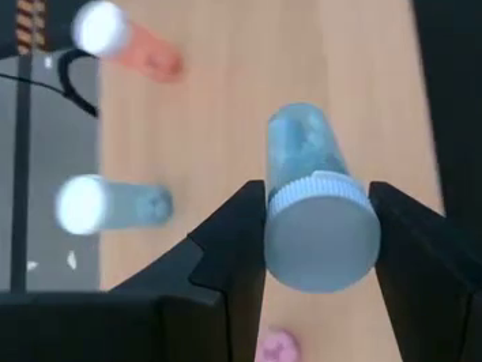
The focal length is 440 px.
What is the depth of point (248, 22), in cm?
25.9
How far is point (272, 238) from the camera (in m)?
0.094
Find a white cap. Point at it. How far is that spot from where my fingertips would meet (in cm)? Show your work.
Where the fingertips would meet: at (323, 206), depth: about 11.0 cm
White cap: at (323, 234), depth: about 9.4 cm
Forward = object depth - fingertip depth = 9.4 - 11.0 = -1.6 cm
Right of the fingertips: about -0.1 cm
Down from the fingertips: about 0.3 cm
Distance = sqrt(forward^2 + right^2 + down^2) = sqrt((-1.6)^2 + (-0.1)^2 + 0.3^2) = 1.6 cm
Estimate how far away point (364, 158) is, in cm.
22.6
